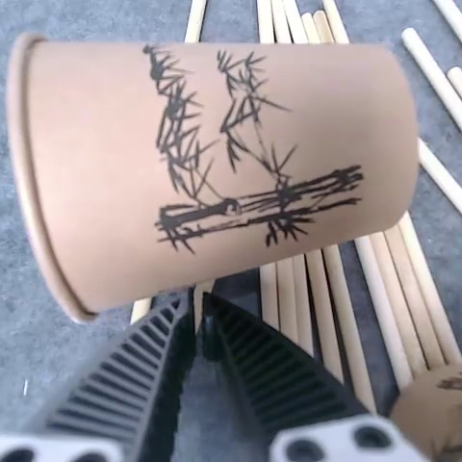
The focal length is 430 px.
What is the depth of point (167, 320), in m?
0.117
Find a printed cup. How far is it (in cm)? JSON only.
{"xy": [211, 164], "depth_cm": 8.2}
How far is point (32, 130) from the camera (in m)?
0.076
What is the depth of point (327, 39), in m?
0.178
